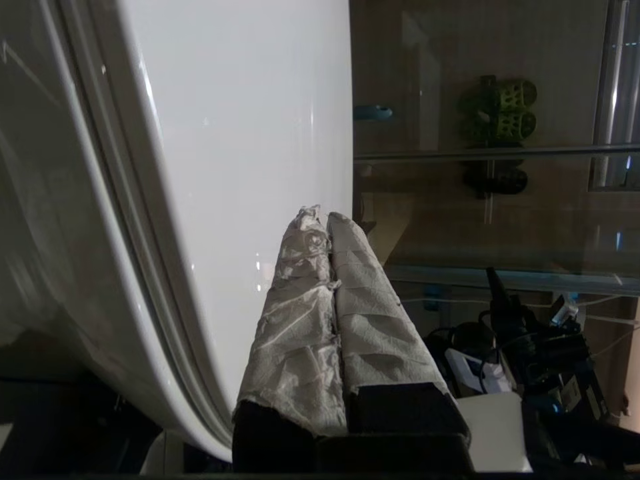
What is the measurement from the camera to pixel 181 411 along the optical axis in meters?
0.30

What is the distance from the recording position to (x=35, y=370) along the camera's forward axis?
62.1cm

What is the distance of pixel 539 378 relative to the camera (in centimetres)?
75.5

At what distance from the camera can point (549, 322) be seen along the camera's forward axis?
0.76 m

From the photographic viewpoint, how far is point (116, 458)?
1.708 feet

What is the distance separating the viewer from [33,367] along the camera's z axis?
619 mm

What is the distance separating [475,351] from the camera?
0.79 metres

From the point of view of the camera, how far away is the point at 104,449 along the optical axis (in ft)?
1.76

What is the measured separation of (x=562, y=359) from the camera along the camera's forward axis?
750 mm
